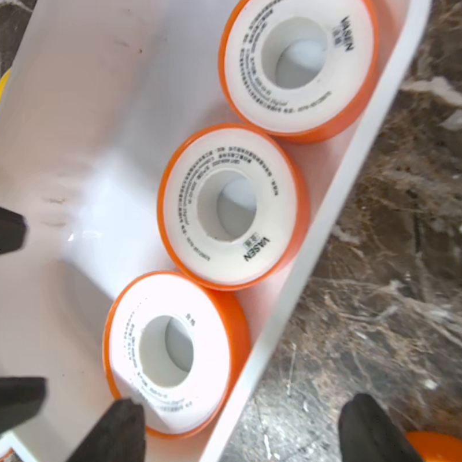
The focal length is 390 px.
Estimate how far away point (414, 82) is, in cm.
17.7
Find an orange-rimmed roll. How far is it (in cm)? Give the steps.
Position in the image: (299, 41)
Opposite edges: (219, 53), (377, 53)
Size in pixels = 377 - 219 = 158 px
Real size ≈ 7.1 cm
Depth = focal length × real size / size in pixels = 390 × 7.1 / 158 = 17.5 cm
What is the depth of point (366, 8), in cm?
16.1
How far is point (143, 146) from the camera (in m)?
0.228
